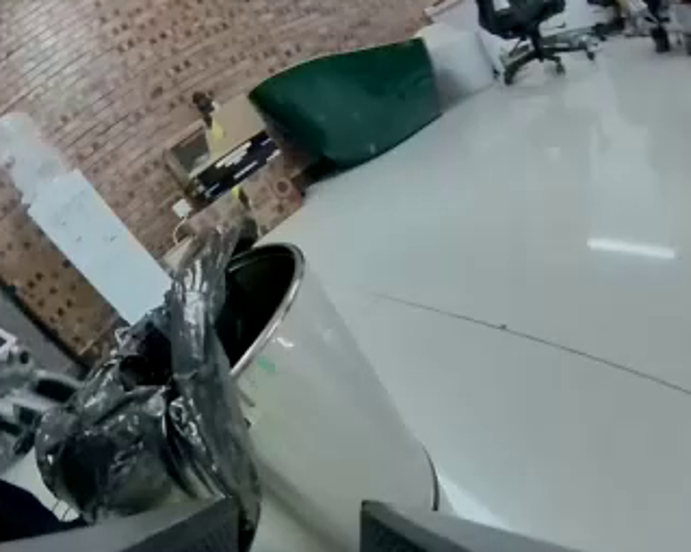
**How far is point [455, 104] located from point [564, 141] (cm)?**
156.1

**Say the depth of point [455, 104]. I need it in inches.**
89.8

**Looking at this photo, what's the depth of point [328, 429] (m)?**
0.184

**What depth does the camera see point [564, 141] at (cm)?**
94.6

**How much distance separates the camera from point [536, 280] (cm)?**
52.9

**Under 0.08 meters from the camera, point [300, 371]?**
no

